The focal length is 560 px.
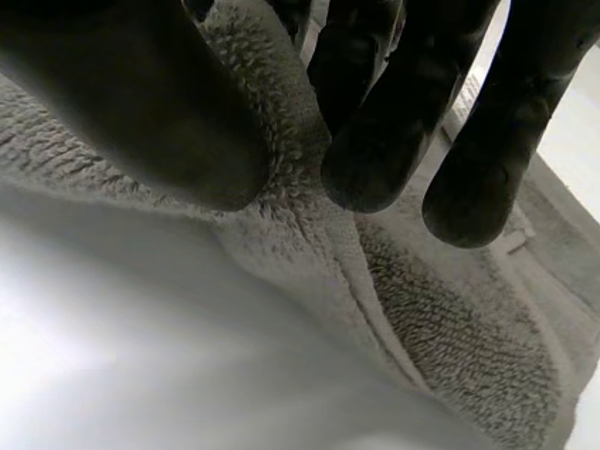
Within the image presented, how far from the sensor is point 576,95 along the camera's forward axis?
596 mm

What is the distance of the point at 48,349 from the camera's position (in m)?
0.203

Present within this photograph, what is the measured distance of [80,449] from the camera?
0.619 feet

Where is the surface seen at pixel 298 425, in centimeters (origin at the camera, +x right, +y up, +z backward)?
(-0.1, -7.7, -21.3)

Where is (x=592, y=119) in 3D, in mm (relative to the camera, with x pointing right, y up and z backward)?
(295, 106, -571)

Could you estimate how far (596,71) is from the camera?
2.142ft

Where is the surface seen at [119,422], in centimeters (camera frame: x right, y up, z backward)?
(-6.5, -7.1, -19.8)

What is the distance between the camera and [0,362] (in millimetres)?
198

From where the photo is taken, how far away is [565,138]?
536 millimetres

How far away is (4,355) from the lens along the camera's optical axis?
20.0 cm

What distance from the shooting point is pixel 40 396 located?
0.195m

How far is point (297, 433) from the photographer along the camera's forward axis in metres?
0.211
